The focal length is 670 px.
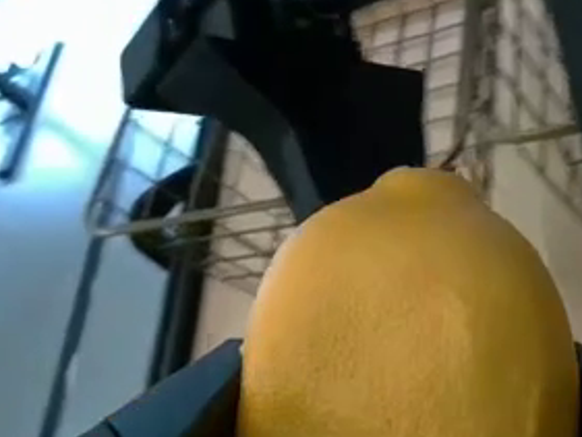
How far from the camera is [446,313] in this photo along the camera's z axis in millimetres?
77

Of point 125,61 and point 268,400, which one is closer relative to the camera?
point 268,400

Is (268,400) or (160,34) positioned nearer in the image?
(268,400)

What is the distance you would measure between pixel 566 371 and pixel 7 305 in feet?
8.020

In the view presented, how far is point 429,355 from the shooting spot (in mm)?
76

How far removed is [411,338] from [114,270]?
6.746ft

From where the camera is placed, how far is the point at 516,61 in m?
0.426

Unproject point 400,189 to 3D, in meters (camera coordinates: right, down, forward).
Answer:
(0.015, -0.004, 0.092)

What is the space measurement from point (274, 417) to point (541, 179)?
0.320 metres

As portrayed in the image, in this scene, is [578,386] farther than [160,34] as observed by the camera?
No

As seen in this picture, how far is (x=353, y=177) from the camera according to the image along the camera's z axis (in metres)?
0.137

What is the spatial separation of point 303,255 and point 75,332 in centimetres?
204.8

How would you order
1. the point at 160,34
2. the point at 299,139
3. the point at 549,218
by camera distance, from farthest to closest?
the point at 549,218 → the point at 160,34 → the point at 299,139

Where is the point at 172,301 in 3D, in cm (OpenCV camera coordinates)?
(-8.0, 5.8, 46.9)

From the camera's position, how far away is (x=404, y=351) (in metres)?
0.077

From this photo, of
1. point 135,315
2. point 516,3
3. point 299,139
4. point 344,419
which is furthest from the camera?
point 135,315

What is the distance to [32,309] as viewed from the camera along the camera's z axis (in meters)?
2.202

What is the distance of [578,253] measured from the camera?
0.334m

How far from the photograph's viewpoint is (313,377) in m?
0.080

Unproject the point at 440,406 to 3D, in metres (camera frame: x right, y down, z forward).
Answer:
(0.017, 0.022, 0.075)

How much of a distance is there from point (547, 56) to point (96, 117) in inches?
94.18

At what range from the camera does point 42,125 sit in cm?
284.5

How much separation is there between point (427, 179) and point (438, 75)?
15.20 inches
